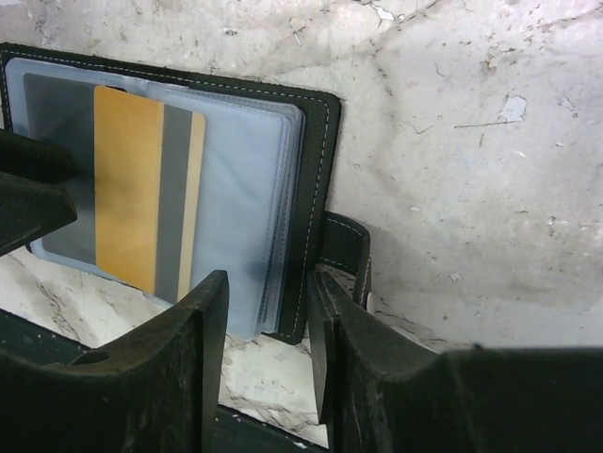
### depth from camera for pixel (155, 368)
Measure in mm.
65

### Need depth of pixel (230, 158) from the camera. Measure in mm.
147

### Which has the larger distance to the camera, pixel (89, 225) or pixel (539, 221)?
pixel (89, 225)

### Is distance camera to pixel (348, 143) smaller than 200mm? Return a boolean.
true

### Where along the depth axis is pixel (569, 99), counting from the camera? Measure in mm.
119

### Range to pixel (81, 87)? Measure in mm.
162

